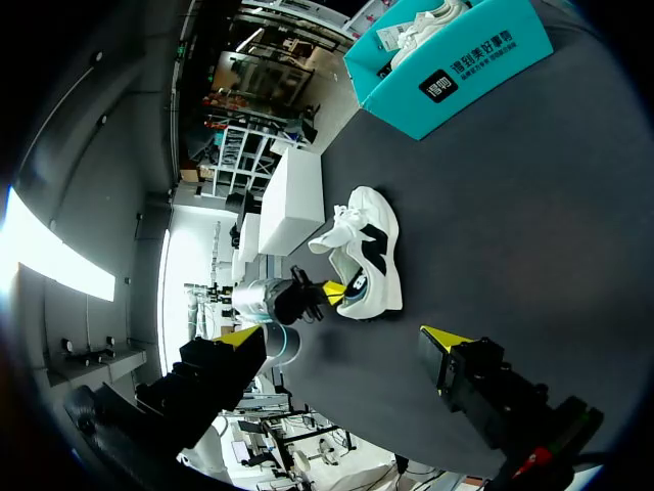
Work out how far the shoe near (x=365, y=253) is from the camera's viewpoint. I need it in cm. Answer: 39.2
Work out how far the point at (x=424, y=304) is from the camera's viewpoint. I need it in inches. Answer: 14.0
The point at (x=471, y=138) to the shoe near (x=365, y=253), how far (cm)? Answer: 29.1
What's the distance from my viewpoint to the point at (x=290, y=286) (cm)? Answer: 43.9
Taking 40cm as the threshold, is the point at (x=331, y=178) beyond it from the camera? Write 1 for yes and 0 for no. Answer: 1
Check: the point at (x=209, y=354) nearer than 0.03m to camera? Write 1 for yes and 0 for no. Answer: 0
